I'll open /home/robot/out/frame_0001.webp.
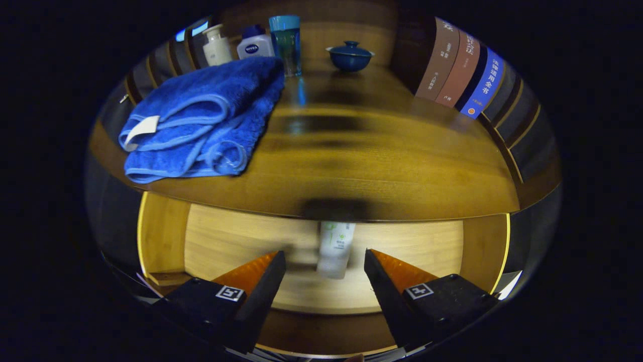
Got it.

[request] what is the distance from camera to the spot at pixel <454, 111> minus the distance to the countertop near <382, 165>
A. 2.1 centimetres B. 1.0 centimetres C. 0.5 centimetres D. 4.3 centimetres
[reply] D
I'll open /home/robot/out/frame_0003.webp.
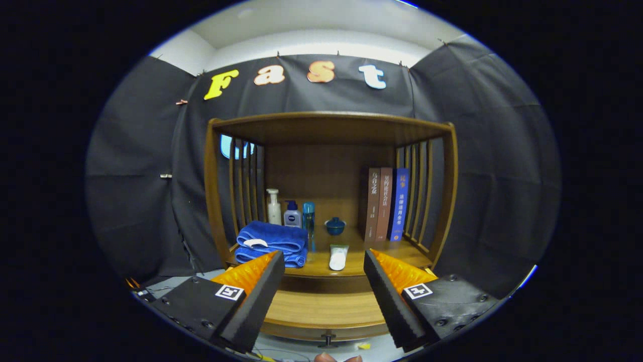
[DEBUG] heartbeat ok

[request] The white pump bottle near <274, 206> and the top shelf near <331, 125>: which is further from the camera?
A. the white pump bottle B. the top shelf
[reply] A
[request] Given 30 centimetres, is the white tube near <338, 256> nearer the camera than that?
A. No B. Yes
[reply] A
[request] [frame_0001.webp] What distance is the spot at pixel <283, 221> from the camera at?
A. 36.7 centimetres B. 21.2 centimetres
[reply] B
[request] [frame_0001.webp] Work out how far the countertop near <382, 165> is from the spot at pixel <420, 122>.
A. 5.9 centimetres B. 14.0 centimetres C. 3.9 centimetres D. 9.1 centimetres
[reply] D
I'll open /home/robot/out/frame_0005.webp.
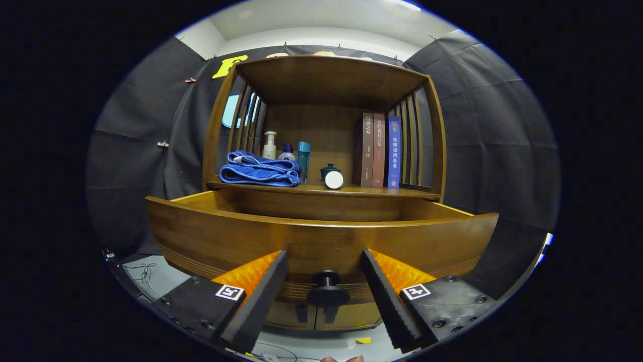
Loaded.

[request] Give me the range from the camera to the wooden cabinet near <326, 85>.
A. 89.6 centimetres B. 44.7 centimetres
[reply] B
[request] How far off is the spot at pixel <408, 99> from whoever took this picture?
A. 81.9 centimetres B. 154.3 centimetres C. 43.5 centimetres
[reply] C
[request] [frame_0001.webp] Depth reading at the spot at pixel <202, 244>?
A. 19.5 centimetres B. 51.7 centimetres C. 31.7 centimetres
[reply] A
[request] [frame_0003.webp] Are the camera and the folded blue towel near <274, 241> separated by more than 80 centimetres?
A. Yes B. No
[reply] B
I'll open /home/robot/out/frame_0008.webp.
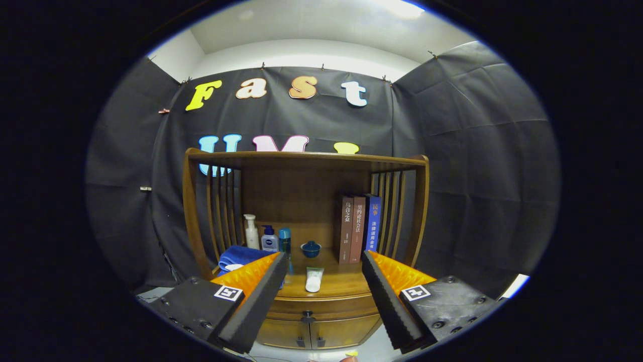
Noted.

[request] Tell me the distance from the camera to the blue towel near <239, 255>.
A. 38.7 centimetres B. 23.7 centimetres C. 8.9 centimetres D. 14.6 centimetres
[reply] A
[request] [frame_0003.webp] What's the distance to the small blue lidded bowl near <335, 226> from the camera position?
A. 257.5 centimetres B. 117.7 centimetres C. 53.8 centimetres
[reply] C
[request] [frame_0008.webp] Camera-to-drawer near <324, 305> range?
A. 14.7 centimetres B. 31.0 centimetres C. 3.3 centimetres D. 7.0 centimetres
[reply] B
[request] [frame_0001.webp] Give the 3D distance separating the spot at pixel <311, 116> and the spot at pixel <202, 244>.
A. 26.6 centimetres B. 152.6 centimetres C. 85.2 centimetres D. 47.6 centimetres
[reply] A
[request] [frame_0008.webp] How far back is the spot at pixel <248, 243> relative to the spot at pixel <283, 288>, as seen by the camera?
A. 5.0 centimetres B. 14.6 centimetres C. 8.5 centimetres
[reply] B
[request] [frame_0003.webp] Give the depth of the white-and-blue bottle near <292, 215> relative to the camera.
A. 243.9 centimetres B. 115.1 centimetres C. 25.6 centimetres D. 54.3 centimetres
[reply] D
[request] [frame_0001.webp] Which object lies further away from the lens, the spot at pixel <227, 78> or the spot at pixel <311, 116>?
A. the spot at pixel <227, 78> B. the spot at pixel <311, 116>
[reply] B
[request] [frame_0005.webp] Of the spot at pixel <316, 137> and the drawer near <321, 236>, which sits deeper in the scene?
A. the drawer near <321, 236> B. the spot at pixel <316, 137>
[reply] B
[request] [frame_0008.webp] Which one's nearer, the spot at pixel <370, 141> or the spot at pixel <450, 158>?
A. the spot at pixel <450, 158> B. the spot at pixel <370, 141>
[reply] A
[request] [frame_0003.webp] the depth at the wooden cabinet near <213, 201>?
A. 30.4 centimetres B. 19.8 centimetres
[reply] A
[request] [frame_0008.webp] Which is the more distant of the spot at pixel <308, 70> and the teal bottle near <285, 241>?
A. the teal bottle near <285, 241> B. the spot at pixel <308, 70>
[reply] B
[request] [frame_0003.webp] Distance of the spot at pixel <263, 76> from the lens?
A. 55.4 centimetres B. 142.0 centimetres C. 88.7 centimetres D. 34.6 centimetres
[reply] C
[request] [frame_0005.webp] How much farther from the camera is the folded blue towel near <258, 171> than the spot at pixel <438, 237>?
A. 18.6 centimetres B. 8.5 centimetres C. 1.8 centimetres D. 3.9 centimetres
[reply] A
